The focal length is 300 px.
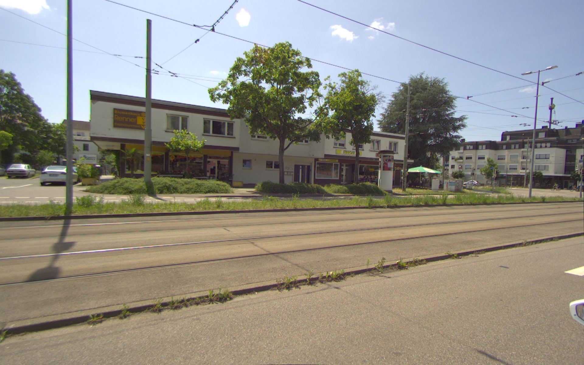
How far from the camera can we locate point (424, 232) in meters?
8.42

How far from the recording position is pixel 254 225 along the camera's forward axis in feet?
27.2

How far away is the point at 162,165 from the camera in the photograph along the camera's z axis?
90.6ft

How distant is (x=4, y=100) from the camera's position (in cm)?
3958

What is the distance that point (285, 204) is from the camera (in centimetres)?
1232

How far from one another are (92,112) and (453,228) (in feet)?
83.9

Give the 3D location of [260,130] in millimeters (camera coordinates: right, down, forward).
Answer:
(-3147, -4821, 27885)

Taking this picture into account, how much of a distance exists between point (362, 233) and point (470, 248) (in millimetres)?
2443

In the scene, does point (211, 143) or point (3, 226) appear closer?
point (3, 226)

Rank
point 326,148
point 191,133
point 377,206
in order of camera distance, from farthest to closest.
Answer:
point 326,148 > point 191,133 > point 377,206

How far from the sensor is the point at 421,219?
35.9ft

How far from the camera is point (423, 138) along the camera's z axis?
165 feet

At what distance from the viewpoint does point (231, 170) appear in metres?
30.8

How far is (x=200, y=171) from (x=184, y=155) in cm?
207

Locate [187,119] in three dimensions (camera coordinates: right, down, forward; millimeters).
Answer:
(-9481, -5559, 26594)

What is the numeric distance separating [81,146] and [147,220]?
73.3 metres

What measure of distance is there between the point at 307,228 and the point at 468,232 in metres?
4.64

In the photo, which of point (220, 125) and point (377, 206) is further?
point (220, 125)

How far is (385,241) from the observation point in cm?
712

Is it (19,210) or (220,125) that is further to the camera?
(220,125)

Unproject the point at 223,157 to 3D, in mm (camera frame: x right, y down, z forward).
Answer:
(-7282, -2688, 30850)

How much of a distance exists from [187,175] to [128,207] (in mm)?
15820

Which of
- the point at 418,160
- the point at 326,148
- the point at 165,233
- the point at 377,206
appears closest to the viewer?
the point at 165,233
